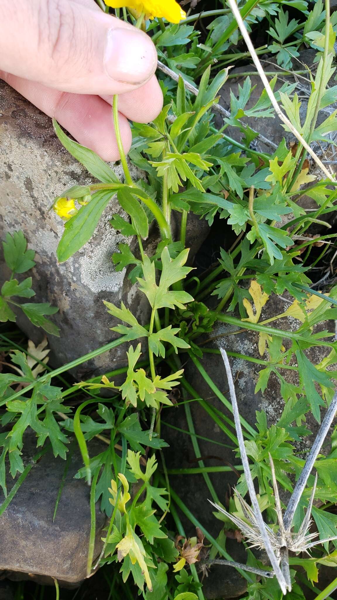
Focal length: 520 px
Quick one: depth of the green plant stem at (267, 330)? It's about 18.3 cm away.
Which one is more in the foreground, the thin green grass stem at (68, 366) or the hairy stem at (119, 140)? Closer: the hairy stem
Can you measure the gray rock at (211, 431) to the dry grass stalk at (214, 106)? The distance is about 12.8 cm.
